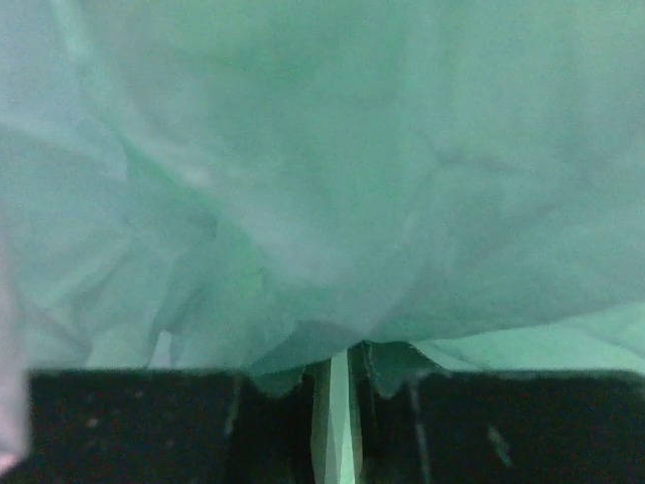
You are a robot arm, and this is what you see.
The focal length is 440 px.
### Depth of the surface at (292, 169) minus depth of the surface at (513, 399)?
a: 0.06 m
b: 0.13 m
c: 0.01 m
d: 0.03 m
b

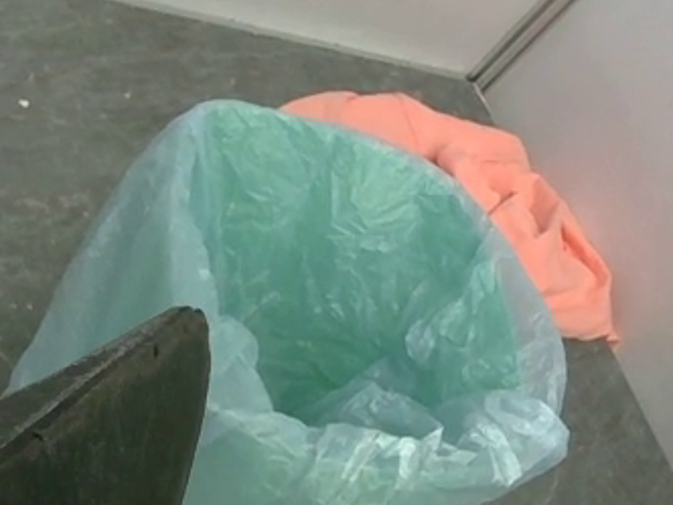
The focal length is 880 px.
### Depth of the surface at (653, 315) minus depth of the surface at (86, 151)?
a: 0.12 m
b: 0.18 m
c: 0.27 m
c

